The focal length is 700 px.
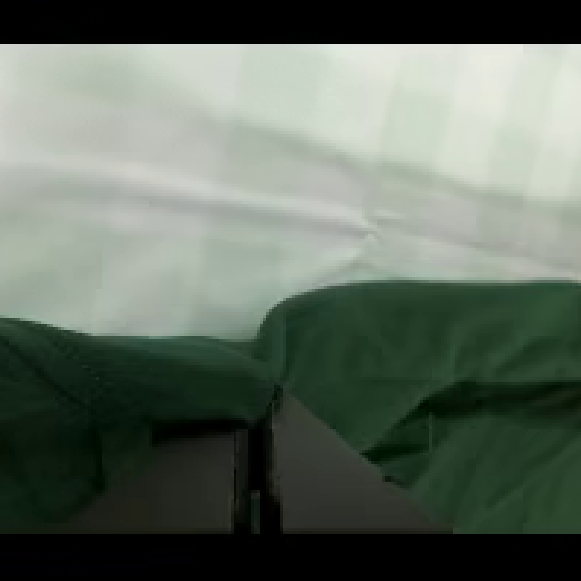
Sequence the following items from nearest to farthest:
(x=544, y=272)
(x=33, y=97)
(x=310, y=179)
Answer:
(x=33, y=97)
(x=310, y=179)
(x=544, y=272)

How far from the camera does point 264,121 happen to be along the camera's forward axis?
0.266 m

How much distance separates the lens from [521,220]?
0.382 m

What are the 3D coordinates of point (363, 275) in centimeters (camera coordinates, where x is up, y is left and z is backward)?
(0.7, -3.3, -31.9)

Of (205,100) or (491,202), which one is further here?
(491,202)

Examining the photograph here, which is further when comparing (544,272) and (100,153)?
(544,272)

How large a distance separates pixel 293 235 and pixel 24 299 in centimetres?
11.1

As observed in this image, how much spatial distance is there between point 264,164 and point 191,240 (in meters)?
0.042

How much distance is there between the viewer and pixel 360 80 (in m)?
0.290

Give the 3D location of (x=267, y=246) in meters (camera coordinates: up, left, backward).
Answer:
(0.018, 0.009, -0.281)

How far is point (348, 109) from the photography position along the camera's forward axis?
29.0 centimetres

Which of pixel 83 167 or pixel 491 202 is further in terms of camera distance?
pixel 491 202

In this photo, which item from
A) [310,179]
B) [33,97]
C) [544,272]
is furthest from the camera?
[544,272]

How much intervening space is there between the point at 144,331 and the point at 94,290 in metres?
0.026

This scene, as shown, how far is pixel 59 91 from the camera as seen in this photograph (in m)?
0.217

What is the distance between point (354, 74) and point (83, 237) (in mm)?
131

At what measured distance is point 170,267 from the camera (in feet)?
0.839

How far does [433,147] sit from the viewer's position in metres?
0.326

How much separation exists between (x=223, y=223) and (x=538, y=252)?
21.3cm

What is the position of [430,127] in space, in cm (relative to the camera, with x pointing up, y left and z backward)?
(7.4, -6.4, -32.2)

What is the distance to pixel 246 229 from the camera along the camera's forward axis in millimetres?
273

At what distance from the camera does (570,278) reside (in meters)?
0.427

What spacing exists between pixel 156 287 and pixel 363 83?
12.2cm
